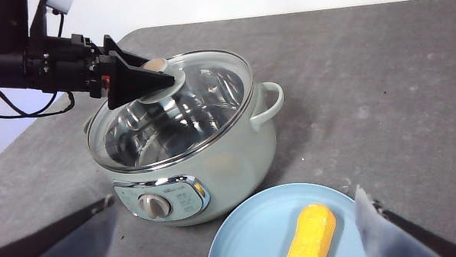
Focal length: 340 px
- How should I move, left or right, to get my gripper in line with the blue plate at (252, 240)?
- Right.
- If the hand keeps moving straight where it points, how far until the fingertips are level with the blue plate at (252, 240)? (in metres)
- 0.239 metres.
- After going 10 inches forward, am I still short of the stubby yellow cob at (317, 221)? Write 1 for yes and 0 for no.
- 0
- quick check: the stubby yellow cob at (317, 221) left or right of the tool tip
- Right.
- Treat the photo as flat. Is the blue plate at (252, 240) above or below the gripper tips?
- Below.
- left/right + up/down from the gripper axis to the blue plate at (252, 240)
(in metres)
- 0.017 metres to the right, 0.202 metres down.
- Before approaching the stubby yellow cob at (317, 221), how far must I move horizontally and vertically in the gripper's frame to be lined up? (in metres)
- 0.087 metres to the right, 0.151 metres down.
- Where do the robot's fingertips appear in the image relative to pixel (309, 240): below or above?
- Above.
